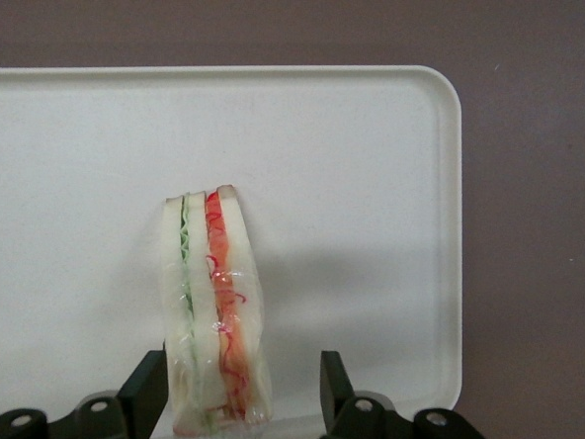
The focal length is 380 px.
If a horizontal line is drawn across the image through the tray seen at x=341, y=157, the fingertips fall below it.
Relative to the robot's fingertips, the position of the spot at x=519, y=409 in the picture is lower.
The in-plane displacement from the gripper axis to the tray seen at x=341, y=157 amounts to 6.0 cm right and 9.3 cm up.
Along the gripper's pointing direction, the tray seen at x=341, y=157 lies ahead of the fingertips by 12.2 cm.
